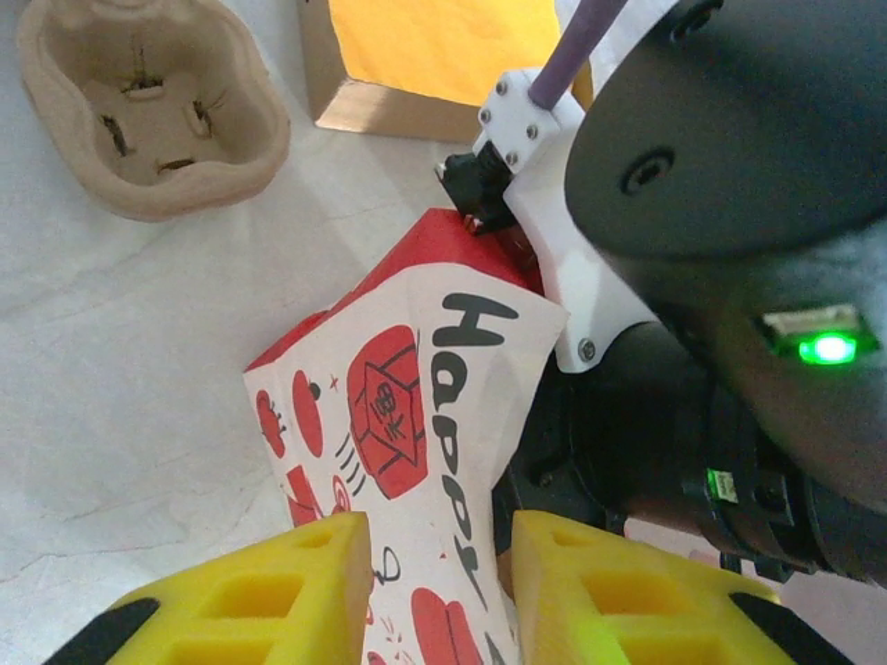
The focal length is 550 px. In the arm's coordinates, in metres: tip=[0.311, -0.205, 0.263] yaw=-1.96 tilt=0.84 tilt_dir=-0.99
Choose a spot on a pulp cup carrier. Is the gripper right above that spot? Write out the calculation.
Pulp cup carrier: at (139, 111)
Going straight down, the gripper lands at: (199, 479)
Offset right in the image ≈ -0.049 m
Offset up in the image ≈ 0.192 m
Image right, in the arm's axes = (cos(yaw), sin(yaw)) = (cos(-1.96), sin(-1.96)) = (-0.379, -0.925)
Image up, in the arm's axes = (-sin(yaw), cos(yaw)) = (0.925, -0.379)
Move = offset right × image right + offset up × image up = -0.049 × (-0.379, -0.925) + 0.192 × (0.925, -0.379) = (0.196, -0.027) m
Goal = tip + move = (0.311, -0.205) + (0.196, -0.027) = (0.507, -0.232) m
Distance to move = √(0.196² + (-0.027)²) = 0.198 m
Lined up (within 0.02 m)? 0.198 ≥ 0.02, so no
